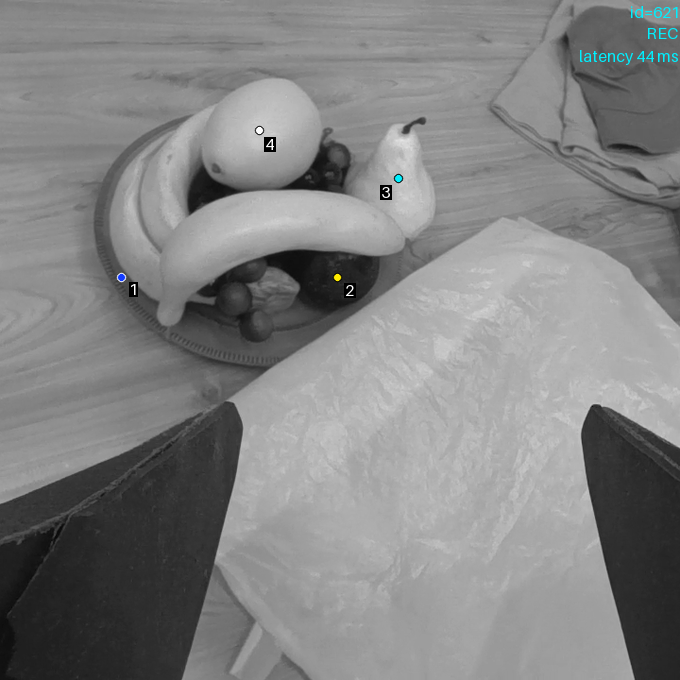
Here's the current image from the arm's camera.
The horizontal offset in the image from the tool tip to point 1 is 19 centimeters left.
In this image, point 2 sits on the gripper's left.
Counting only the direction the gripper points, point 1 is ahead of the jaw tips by 21 centimeters.
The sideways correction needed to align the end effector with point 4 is 10 centimeters left.
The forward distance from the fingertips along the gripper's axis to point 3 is 28 centimeters.
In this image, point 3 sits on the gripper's left.
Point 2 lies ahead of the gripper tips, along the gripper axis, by 22 centimeters.
